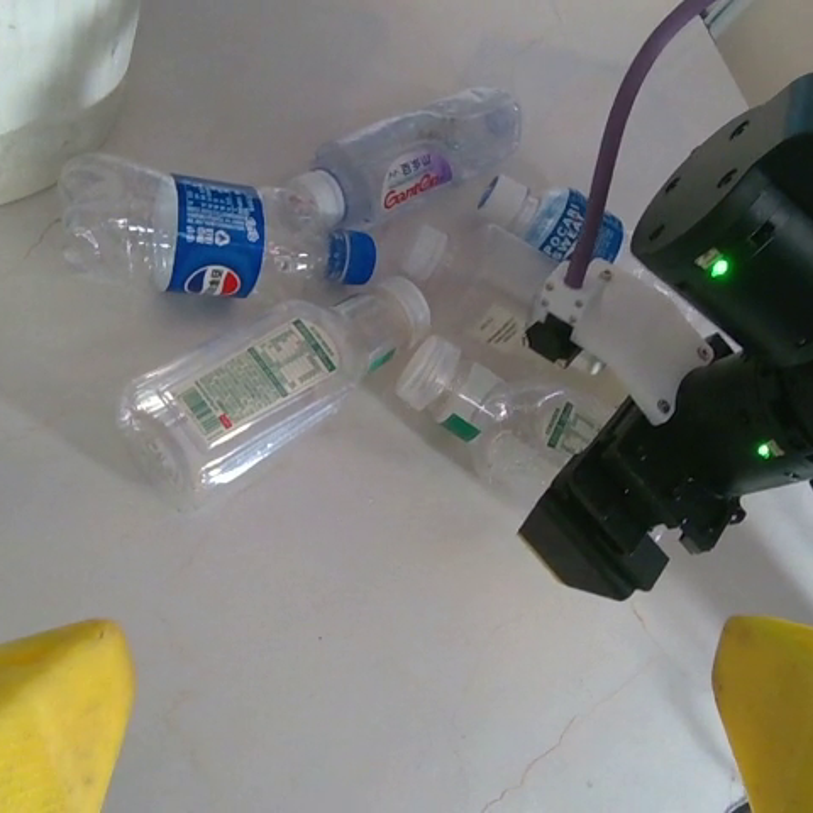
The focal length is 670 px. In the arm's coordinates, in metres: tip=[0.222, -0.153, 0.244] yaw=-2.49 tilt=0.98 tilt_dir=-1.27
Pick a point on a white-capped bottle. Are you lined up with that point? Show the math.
White-capped bottle: pixel (209, 415)
Where the gripper would land, going straight down: (176, 702)
Gap right in the picture ~ -0.011 m (as if seen from straight overhead; perspective puts the point's pixel right of the landing spot)
Gap up in the picture ~ 0.105 m
Picture right, in the arm's axes = (cos(yaw), sin(yaw)) = (cos(-2.49), sin(-2.49)) = (-0.795, -0.606)
Picture up, in the arm's axes = (-sin(yaw), cos(yaw)) = (0.606, -0.795)
Move = gap right * picture right + gap up * picture up = -0.011 * (-0.795, -0.606) + 0.105 * (0.606, -0.795) = (0.072, -0.077) m
Target = tip + move = (0.222, -0.153) + (0.072, -0.077) = (0.294, -0.230) m
Length of the move = sqrt(0.072**2 + (-0.077)**2) = 0.105 m
Lined up (within 0.02 m)? 0.105 >= 0.02, so no
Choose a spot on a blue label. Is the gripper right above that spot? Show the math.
Blue label: pixel (219, 215)
Where the gripper would land, going straight down: (176, 702)
Gap right in the picture ~ -0.019 m (as if seen from straight overhead; perspective puts the point's pixel right of the landing spot)
Gap up in the picture ~ 0.207 m
Picture right, in the arm's axes = (cos(yaw), sin(yaw)) = (cos(-2.49), sin(-2.49)) = (-0.795, -0.606)
Picture up, in the arm's axes = (-sin(yaw), cos(yaw)) = (0.606, -0.795)
Move = gap right * picture right + gap up * picture up = -0.019 * (-0.795, -0.606) + 0.207 * (0.606, -0.795) = (0.141, -0.153) m
Target = tip + move = (0.222, -0.153) + (0.141, -0.153) = (0.363, -0.306) m
Length of the move = sqrt(0.141**2 + (-0.153)**2) = 0.208 m
Lined up (within 0.02 m)? 0.208 >= 0.02, so no
